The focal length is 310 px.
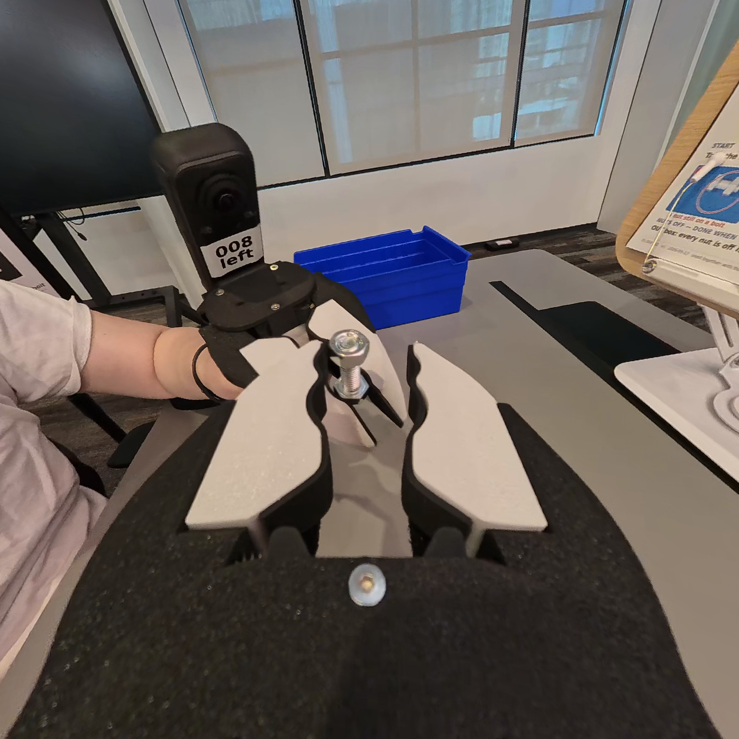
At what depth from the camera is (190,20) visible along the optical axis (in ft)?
6.460

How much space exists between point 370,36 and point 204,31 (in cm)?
108.2

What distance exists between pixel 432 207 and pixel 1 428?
299.7 cm

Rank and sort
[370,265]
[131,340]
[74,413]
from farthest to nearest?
[74,413], [370,265], [131,340]

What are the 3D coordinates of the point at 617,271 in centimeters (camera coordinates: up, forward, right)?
(70.6, 222.5, 177.8)

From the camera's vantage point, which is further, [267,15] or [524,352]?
[267,15]

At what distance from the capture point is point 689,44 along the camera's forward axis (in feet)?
6.697

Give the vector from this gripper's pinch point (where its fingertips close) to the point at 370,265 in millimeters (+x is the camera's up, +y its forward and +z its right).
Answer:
(213, 517, 4)

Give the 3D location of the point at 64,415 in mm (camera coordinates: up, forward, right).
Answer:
(-247, 1680, -1651)

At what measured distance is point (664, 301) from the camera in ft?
5.960

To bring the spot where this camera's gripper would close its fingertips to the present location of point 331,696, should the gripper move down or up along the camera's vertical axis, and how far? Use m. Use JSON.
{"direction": "down", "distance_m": 0.050}

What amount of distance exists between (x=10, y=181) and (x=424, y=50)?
255.7cm

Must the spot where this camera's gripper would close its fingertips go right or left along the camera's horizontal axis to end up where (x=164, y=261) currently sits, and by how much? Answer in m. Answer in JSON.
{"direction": "left", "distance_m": 1.731}

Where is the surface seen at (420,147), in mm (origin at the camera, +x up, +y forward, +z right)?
(1814, 2530, 416)

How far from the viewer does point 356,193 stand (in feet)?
8.491

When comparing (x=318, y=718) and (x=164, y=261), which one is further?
(x=164, y=261)

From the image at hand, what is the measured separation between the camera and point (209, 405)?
1.407ft

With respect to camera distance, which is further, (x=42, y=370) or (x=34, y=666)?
(x=42, y=370)

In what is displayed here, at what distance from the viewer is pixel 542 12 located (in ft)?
7.140

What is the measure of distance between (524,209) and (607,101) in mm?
898

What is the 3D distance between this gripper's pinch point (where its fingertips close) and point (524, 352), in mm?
363

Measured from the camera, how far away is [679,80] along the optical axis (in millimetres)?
2130

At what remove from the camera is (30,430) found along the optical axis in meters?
0.320

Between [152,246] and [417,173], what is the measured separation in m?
2.262

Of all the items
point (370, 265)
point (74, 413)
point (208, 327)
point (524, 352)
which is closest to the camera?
point (208, 327)

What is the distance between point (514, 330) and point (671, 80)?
321.4cm

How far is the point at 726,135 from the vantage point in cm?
25.5
